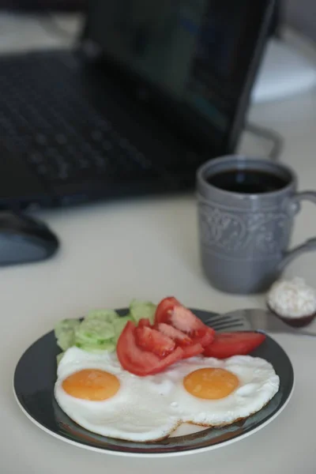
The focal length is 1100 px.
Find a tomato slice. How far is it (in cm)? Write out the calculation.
Location: (141, 355)
Edges: (117, 344), (167, 366)
Apparent span = sqrt((167 - 117)^2 + (366 - 344)^2) = 55 px
Actual span: about 4.3 cm
Depth = focal length * actual span / apparent span = 1100 * 4.3 / 55 = 86.0 cm
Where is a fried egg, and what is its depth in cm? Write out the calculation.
Location: (160, 393)
Edges: (56, 396), (277, 390)
Apparent span = sqrt((277 - 56)^2 + (396 - 390)^2) = 221 px
Actual span: about 16.5 cm
Depth = focal length * actual span / apparent span = 1100 * 16.5 / 221 = 82.1 cm
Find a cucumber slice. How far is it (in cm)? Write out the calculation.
Location: (94, 332)
Edges: (74, 335), (113, 329)
Apparent span = sqrt((113 - 74)^2 + (335 - 329)^2) = 39 px
Actual span: about 3.1 cm
Depth = focal length * actual span / apparent span = 1100 * 3.1 / 39 = 87.4 cm
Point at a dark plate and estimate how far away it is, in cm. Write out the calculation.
Location: (68, 430)
Edges: (16, 397), (281, 409)
Apparent span = sqrt((281 - 16)^2 + (409 - 397)^2) = 265 px
Actual span: about 19.6 cm
Depth = focal length * actual span / apparent span = 1100 * 19.6 / 265 = 81.4 cm
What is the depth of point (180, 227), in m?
1.14
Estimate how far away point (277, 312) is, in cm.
93.9
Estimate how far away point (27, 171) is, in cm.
115.7
